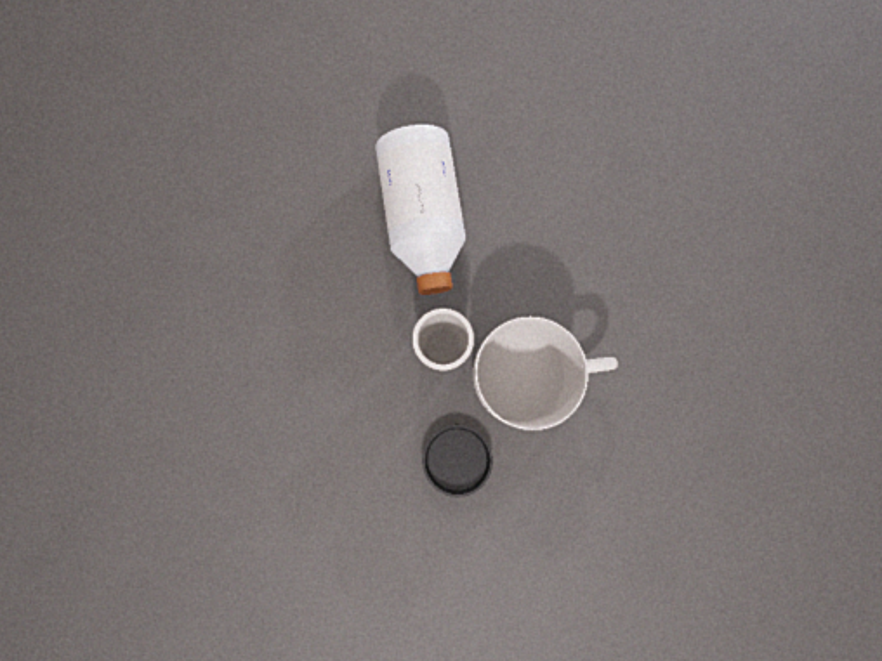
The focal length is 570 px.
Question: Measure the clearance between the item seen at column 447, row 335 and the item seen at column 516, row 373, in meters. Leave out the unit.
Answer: 0.006

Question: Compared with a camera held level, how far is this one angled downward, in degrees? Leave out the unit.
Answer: 83

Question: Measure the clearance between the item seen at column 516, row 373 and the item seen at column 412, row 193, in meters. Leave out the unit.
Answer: 0.053

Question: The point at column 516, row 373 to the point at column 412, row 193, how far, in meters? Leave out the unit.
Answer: 0.184

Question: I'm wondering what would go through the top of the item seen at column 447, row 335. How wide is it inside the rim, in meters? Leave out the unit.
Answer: 0.041

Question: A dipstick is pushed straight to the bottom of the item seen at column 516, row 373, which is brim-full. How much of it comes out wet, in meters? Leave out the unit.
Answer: 0.068

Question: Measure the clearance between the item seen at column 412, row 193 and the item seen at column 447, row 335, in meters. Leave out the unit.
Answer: 0.022

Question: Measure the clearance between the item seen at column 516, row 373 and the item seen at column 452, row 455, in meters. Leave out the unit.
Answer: 0.020

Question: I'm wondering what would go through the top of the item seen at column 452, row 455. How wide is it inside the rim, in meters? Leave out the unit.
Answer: 0.057

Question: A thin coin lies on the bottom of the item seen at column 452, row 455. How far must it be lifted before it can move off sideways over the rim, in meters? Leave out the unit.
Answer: 0.009

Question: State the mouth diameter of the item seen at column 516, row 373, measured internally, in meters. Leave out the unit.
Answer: 0.086

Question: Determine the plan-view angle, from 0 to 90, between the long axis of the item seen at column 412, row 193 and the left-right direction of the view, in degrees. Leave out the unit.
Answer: 81

